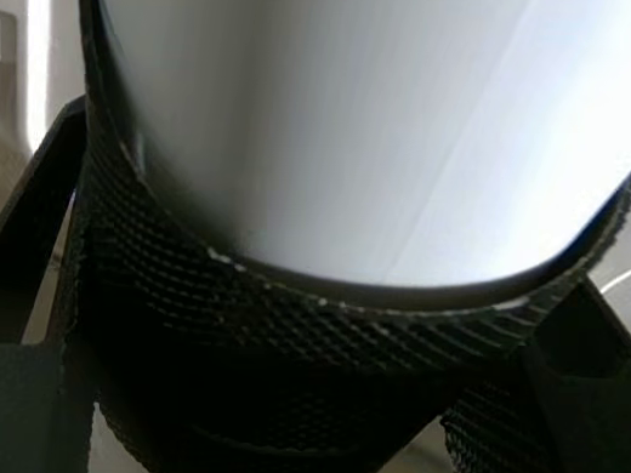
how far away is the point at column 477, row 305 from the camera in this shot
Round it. The point at column 477, row 305 sits about 7 centimeters away.
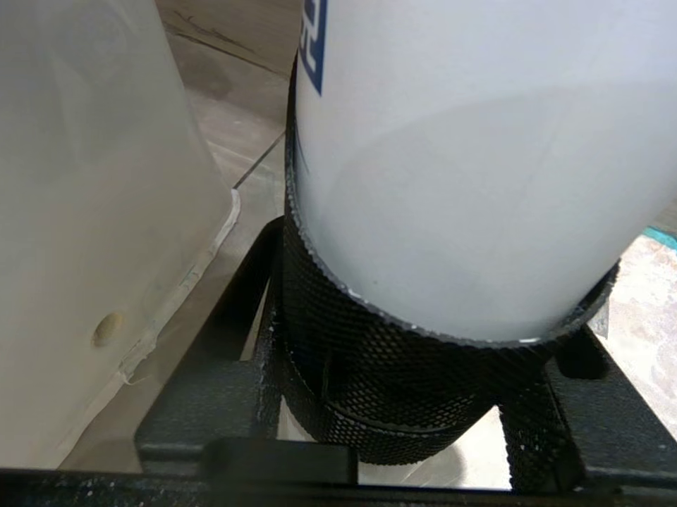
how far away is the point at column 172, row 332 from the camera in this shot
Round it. The point at column 172, row 332 sits about 26 centimeters away.
